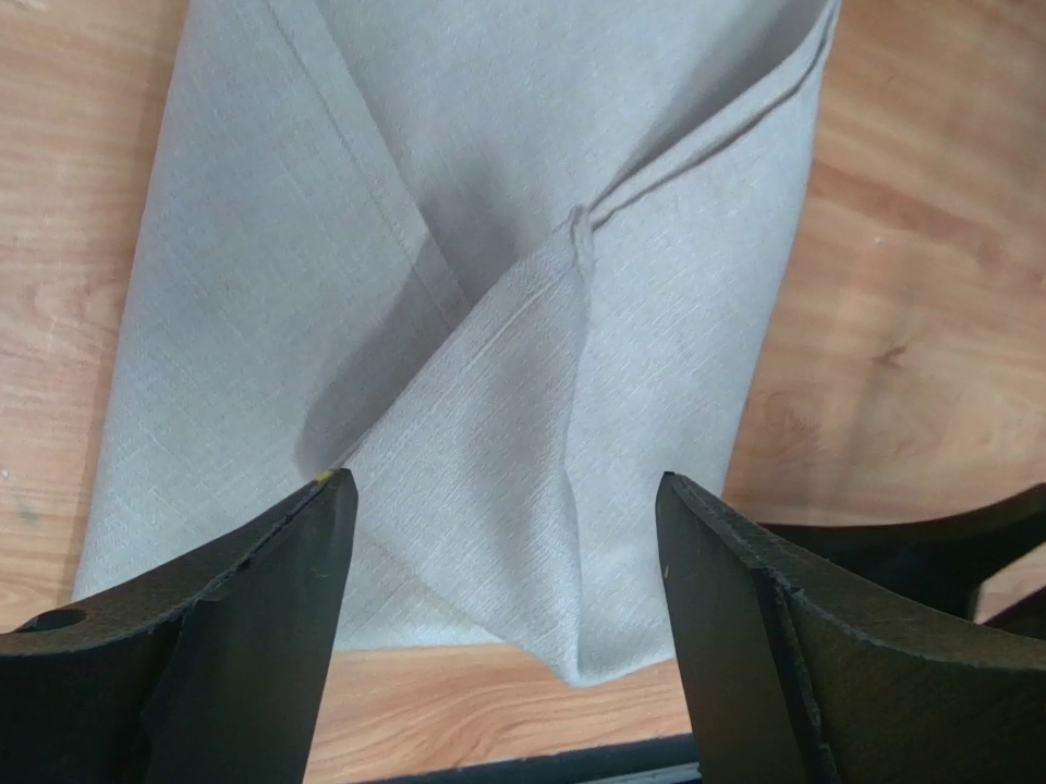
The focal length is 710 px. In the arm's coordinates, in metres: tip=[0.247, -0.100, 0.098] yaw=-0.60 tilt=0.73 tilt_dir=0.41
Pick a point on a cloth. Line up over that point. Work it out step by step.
Cloth: at (477, 199)
Spot straight below the gripper: (413, 410)
Offset right in the picture ≈ 0.030 m
Offset up in the picture ≈ 0.059 m
Picture right, in the arm's axes = (cos(yaw), sin(yaw)) = (cos(-0.60), sin(-0.60)) = (0.825, -0.565)
Picture up, in the arm's axes = (-sin(yaw), cos(yaw)) = (0.565, 0.825)
Move = offset right · picture right + offset up · picture up = 0.030 · (0.825, -0.565) + 0.059 · (0.565, 0.825) = (0.058, 0.032) m
Goal = tip + move = (0.247, -0.100) + (0.058, 0.032) = (0.305, -0.068) m
Length of the move = √(0.058² + 0.032²) = 0.066 m
Lined up already (within 0.02 m)? 0.066 ≥ 0.02, so no
